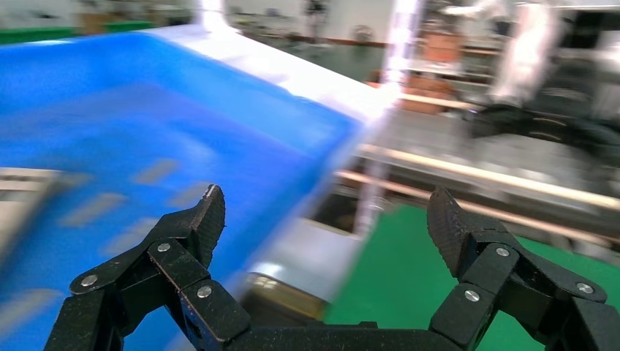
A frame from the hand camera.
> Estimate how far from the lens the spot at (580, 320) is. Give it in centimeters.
8.1 cm.
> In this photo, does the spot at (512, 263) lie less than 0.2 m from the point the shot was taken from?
yep
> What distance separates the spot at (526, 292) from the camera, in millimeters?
I'd estimate 99 mm.
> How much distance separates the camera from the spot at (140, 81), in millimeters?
The camera is 456 mm from the spot at (140, 81).
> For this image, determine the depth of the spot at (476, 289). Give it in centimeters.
It's 8.6 cm away.
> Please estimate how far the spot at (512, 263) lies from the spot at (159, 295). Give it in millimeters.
approx 115 mm
